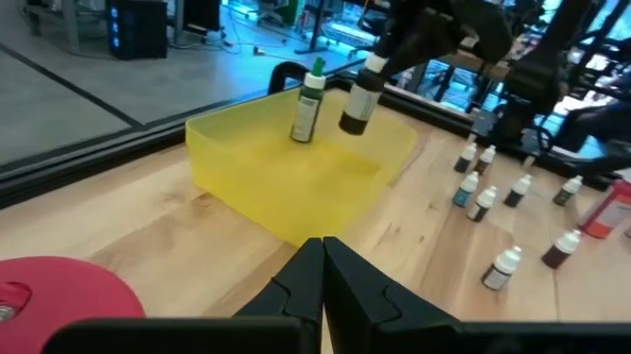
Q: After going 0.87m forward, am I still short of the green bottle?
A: No
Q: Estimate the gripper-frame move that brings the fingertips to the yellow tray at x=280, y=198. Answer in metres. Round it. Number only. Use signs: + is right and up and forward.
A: -0.02, -0.05, 0.20
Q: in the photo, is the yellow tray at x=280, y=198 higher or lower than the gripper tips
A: Higher
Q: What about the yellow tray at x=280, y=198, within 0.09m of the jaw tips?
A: No
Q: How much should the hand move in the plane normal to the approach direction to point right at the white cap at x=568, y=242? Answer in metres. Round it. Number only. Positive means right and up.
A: 0.29, -0.12
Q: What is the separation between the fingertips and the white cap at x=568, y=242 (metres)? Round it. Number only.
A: 0.39
